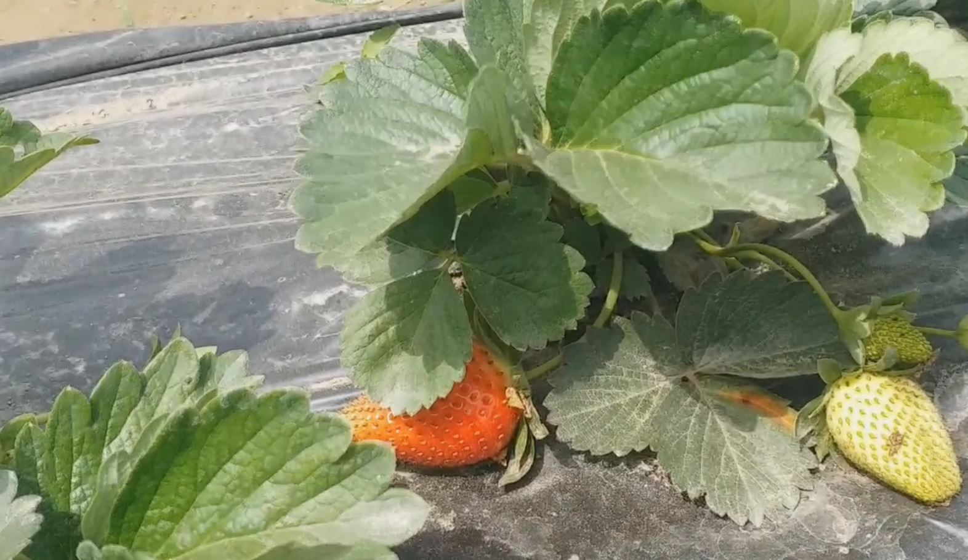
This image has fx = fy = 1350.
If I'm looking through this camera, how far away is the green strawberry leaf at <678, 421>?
13.6 in
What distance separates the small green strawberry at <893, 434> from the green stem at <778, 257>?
2.5 in
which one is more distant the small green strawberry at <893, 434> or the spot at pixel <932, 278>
the spot at pixel <932, 278>
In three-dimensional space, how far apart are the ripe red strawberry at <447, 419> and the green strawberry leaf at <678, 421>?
2.3 in
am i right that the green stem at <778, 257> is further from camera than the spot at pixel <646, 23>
yes
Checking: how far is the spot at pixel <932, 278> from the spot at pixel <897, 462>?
3.4 in
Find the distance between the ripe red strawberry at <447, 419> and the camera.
13.5 in
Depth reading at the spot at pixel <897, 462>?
13.1 in
